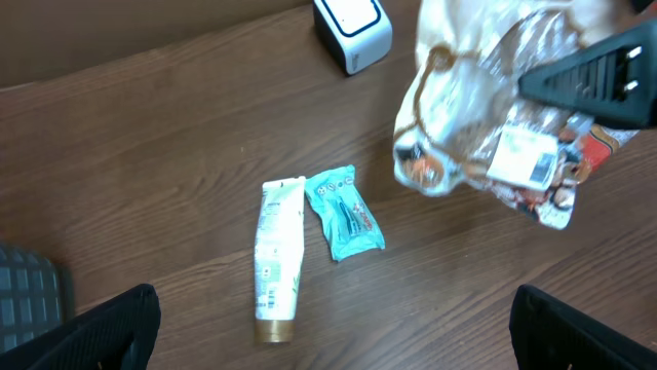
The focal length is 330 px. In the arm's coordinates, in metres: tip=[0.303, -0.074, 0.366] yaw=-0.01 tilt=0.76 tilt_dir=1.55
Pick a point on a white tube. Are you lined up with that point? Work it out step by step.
White tube: at (279, 234)
Going straight down, the gripper lands at: (324, 294)
Offset right in the image ~ -0.061 m
Offset up in the image ~ 0.075 m
Image right, in the arm's axes = (cos(yaw), sin(yaw)) = (cos(-0.01), sin(-0.01)) = (1.000, -0.010)
Image up, in the arm's axes = (-sin(yaw), cos(yaw)) = (0.010, 1.000)
Move = offset right * image right + offset up * image up = -0.061 * (1.000, -0.010) + 0.075 * (0.010, 1.000) = (-0.060, 0.076) m
Goal = tip + move = (0.303, -0.074) + (-0.060, 0.076) = (0.243, 0.002) m
Distance to move = sqrt((-0.060)**2 + 0.076**2) = 0.097 m
Lined up (within 0.02 m)? 0.097 >= 0.02, so no
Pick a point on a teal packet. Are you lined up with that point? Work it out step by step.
Teal packet: at (352, 231)
Going straight down, the gripper lands at: (324, 294)
Offset right in the image ~ 0.038 m
Offset up in the image ~ 0.081 m
Image right, in the arm's axes = (cos(yaw), sin(yaw)) = (cos(-0.01), sin(-0.01)) = (1.000, -0.010)
Image up, in the arm's axes = (-sin(yaw), cos(yaw)) = (0.010, 1.000)
Move = offset right * image right + offset up * image up = 0.038 * (1.000, -0.010) + 0.081 * (0.010, 1.000) = (0.039, 0.081) m
Goal = tip + move = (0.303, -0.074) + (0.039, 0.081) = (0.342, 0.007) m
Distance to move = sqrt(0.039**2 + 0.081**2) = 0.090 m
Lined up (within 0.02 m)? 0.090 >= 0.02, so no
